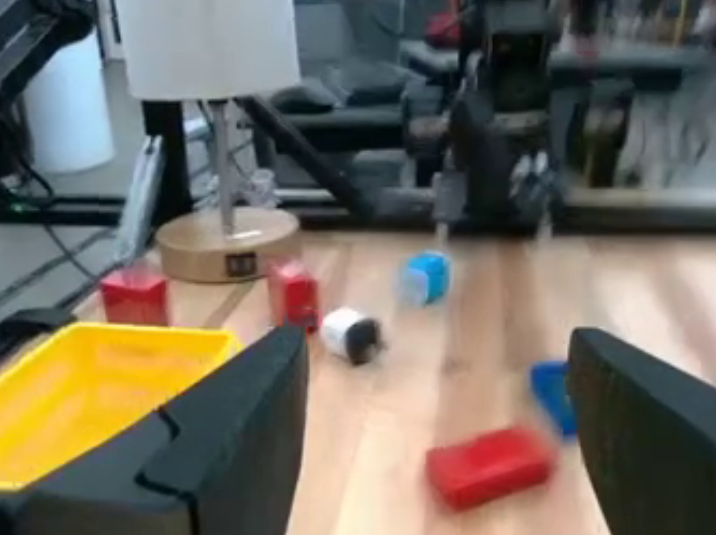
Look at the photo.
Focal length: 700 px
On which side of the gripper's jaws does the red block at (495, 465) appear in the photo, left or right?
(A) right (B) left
A
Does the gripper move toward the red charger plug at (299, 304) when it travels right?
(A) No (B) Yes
A
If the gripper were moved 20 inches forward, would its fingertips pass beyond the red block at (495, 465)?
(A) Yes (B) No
A
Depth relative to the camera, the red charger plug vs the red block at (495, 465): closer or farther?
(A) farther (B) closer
A
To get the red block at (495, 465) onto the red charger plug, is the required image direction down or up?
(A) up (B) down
A
